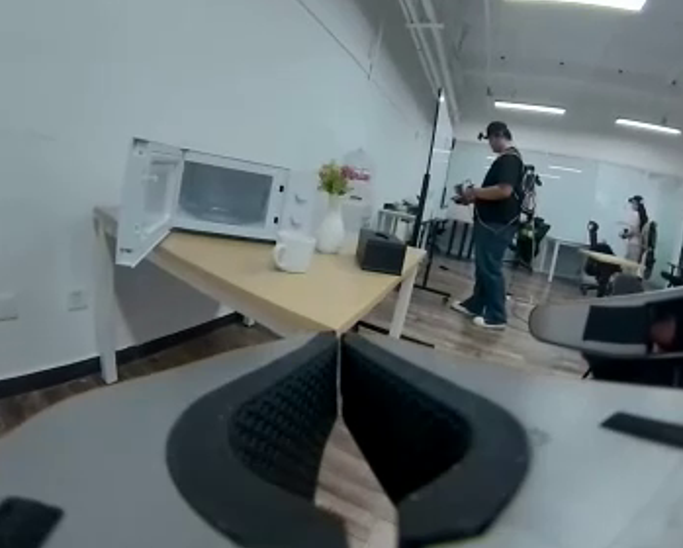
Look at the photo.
Prompt: Depth reading at the spot at pixel (x=247, y=329)?
Response: 1.91 metres

Prompt: How far off is the spot at pixel (x=188, y=308) from whoever took this picture?
Response: 1.54 metres

Prompt: How far is the spot at pixel (x=519, y=108) from where the picture was taken?
Response: 4.48 metres

Prompt: The spot at pixel (x=243, y=196) — depth?
Response: 0.90 metres

Prompt: What's the distance to the spot at pixel (x=484, y=100) from the camera position?
Response: 4.81 metres

